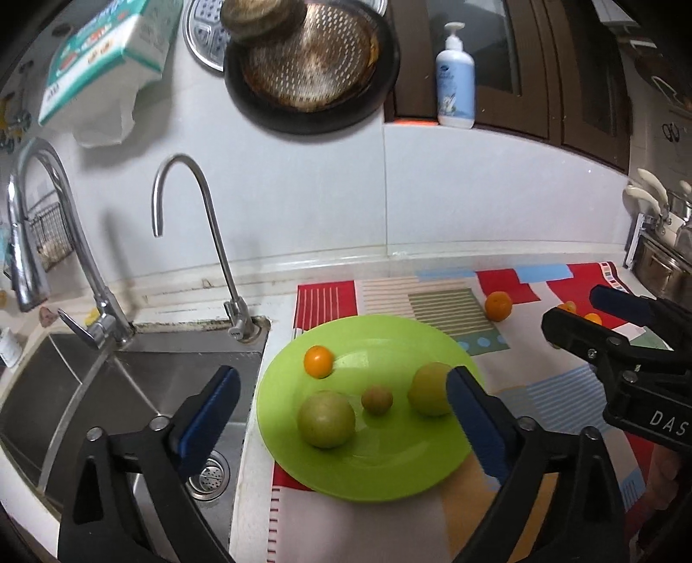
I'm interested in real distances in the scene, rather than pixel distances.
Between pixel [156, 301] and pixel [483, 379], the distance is 549 millimetres.
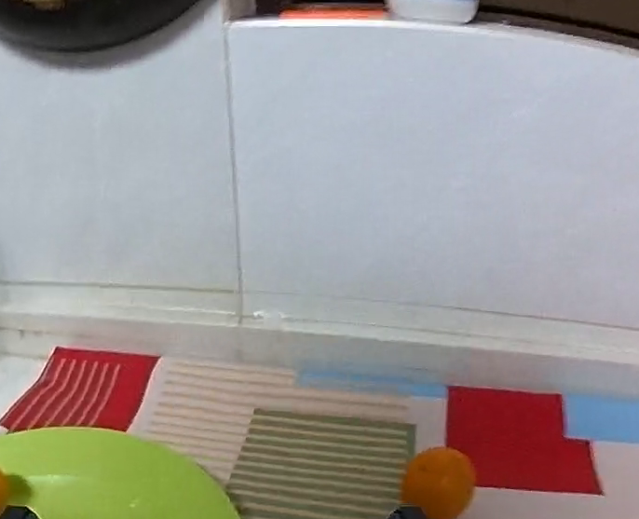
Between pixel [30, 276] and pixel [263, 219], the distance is 200 millimetres.
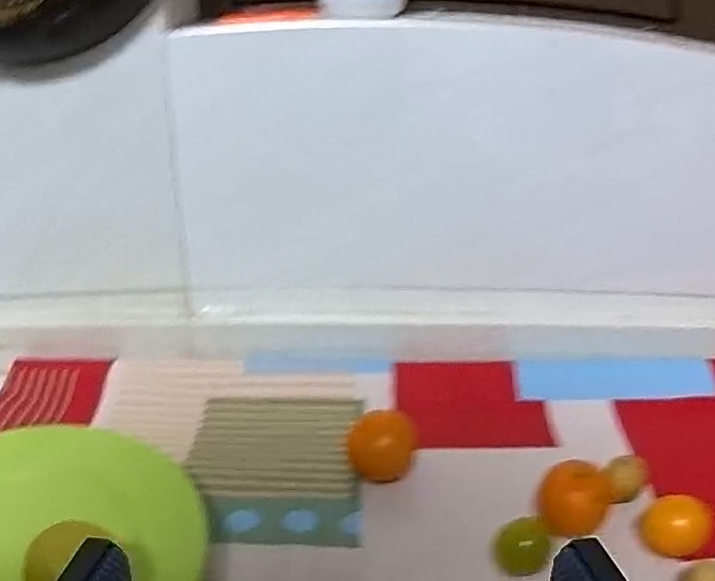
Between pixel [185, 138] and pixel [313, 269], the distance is 128 millimetres.
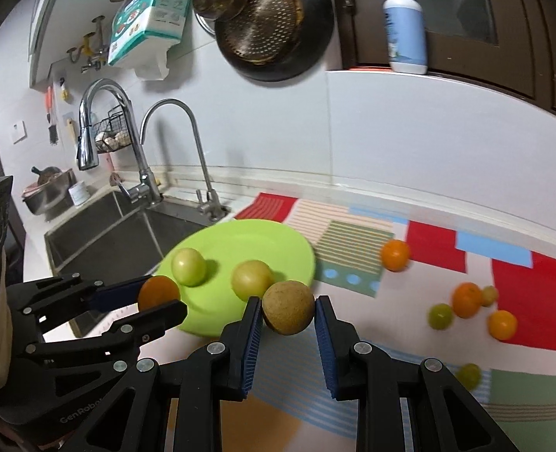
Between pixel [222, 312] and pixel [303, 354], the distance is 104 millimetres.
